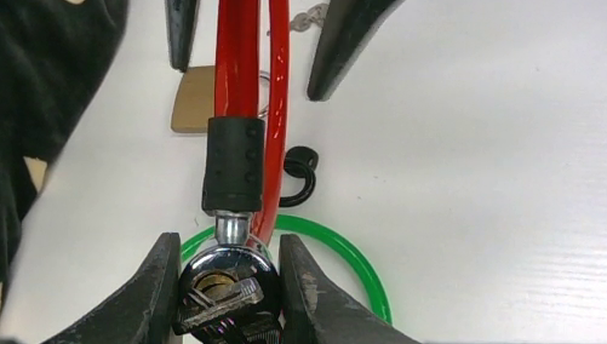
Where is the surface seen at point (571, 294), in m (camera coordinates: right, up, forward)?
(0.164, -0.076, 0.342)

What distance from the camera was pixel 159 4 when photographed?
0.56 meters

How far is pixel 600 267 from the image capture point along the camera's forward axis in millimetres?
345

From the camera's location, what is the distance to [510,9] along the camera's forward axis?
0.44m

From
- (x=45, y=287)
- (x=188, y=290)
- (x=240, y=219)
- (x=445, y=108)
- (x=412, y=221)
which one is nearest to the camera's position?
(x=188, y=290)

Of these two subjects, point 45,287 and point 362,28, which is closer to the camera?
point 362,28

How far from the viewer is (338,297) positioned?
98mm

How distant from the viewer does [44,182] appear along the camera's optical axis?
0.50 m

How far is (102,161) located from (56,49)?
118 mm

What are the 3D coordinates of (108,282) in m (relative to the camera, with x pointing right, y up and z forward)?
(-0.169, -0.096, 0.435)

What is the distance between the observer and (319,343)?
76mm

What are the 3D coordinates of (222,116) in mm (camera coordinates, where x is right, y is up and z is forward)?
(-21, 14, 136)

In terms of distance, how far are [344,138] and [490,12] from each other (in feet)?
0.51

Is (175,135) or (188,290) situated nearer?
(188,290)

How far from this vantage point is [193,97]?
476 millimetres

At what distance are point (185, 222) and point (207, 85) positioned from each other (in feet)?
0.42

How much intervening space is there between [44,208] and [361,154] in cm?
31.2

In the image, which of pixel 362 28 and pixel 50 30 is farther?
pixel 50 30

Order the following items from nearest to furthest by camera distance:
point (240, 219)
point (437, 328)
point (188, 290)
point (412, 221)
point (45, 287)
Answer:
point (188, 290) < point (240, 219) < point (437, 328) < point (412, 221) < point (45, 287)

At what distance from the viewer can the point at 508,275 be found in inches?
14.02

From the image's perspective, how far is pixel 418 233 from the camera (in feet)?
1.26

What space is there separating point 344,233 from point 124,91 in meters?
0.28

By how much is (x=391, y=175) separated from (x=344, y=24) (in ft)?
0.93
